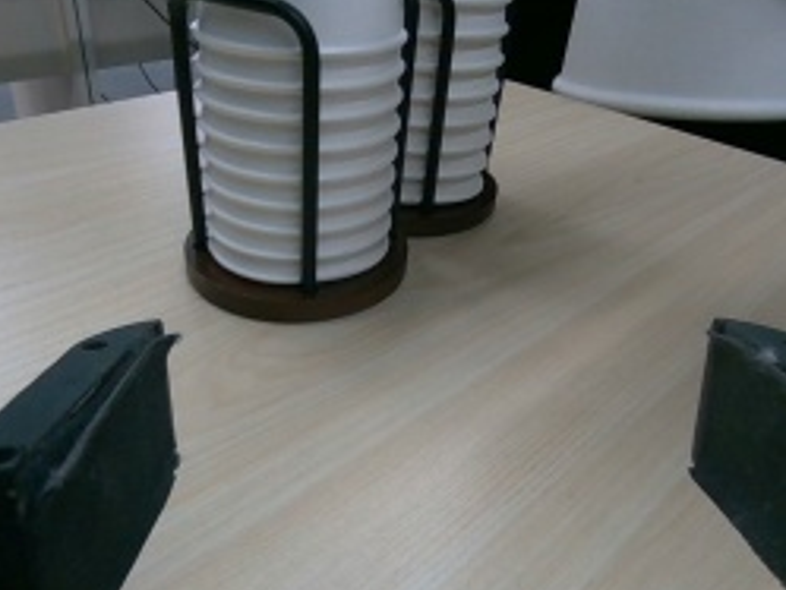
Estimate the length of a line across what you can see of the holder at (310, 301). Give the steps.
Physical size ≈ 12.4 cm
Edges: (279, 1), (300, 319)
Size in the image = sqrt((300 - 279)^2 + (319 - 1)^2) = 319 px
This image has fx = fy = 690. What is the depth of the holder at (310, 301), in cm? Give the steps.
Distance = focal length * physical size / size in the image = 690 * 12.4 / 319 = 26.8 cm
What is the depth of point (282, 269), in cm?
28.9
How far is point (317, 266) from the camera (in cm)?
28.8
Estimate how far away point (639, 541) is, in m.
0.210
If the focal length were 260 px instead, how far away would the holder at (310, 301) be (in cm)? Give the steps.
Distance = focal length * physical size / size in the image = 260 * 12.4 / 319 = 10.1 cm
